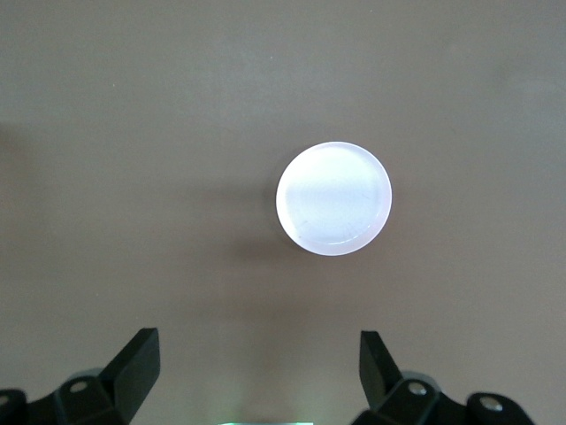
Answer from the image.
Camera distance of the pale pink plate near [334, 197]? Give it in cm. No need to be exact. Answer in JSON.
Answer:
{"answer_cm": 56}
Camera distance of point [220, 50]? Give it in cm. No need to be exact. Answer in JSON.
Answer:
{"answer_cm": 51}
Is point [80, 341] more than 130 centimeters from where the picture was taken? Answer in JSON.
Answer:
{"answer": false}
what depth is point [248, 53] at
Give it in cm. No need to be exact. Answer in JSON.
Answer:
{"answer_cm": 51}
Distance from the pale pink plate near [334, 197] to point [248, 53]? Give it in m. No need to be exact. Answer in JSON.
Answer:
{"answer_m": 0.26}
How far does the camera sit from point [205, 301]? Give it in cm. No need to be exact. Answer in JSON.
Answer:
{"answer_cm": 60}
